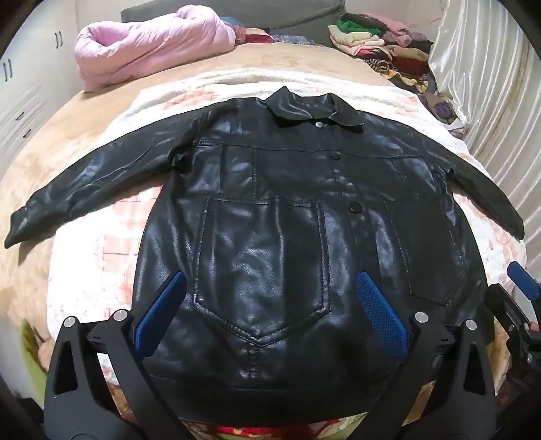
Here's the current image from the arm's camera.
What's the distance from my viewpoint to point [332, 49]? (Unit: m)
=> 1.265 meters.
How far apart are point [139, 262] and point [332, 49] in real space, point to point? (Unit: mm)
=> 1917 millimeters.
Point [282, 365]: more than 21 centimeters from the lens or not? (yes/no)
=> No.
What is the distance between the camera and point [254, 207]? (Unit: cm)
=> 21.7 centimeters.
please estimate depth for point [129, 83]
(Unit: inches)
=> 23.9 inches.
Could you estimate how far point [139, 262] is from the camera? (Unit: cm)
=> 17.1 centimeters.
